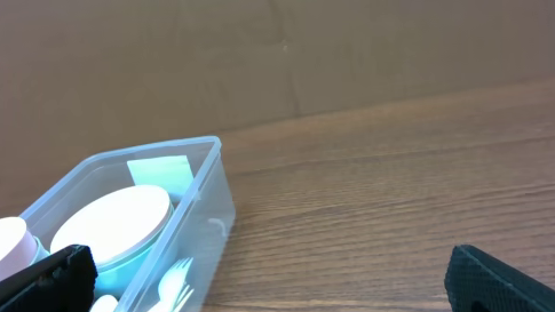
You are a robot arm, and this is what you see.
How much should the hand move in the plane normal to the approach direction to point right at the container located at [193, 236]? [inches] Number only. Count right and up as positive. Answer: [-2.5, -5.8]
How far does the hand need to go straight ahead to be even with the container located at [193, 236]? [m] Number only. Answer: 0.186
